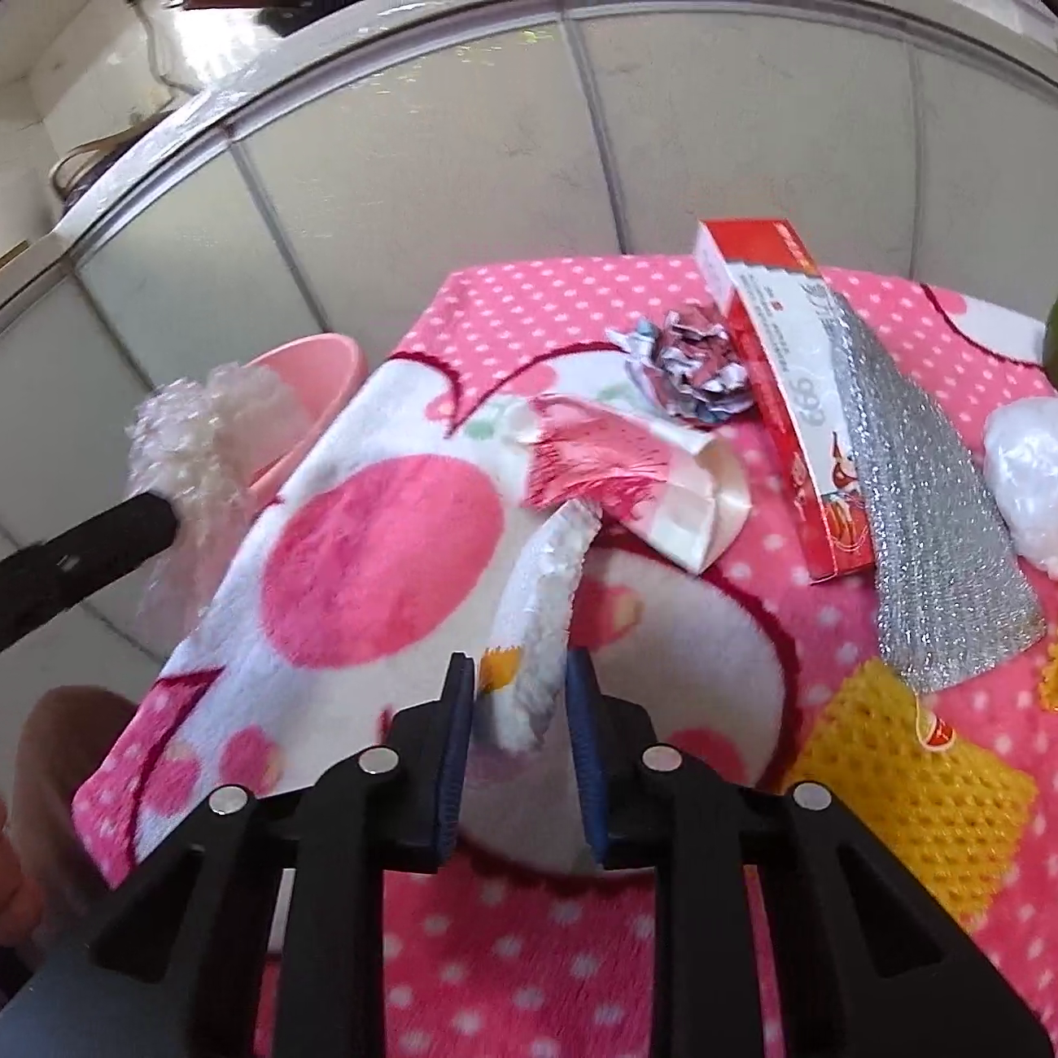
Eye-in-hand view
In the real scene, the white wrapper strip near column 541, row 603 and the table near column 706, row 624 are separated by 2 inches, point to point.
